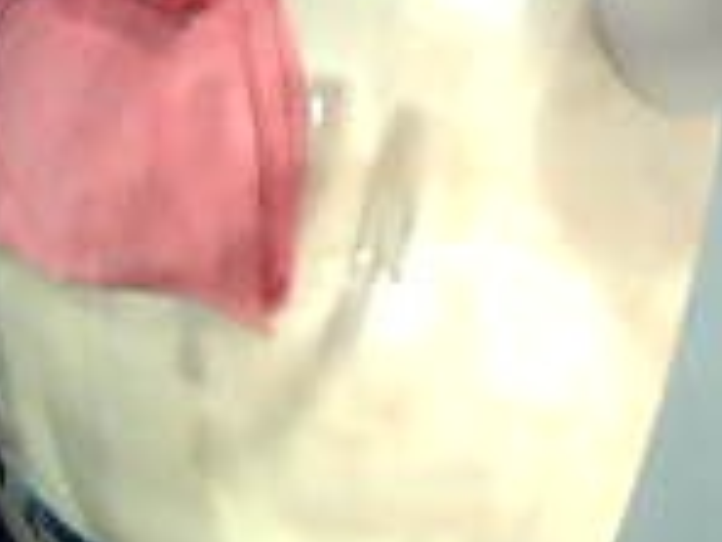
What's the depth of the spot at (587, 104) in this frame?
21.5 cm

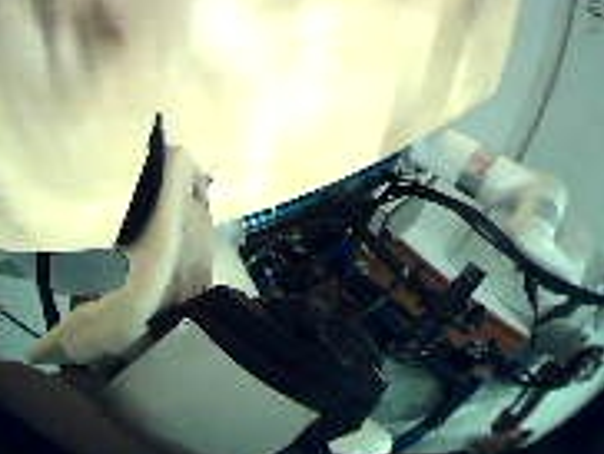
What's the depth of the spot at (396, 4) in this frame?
16.0 cm

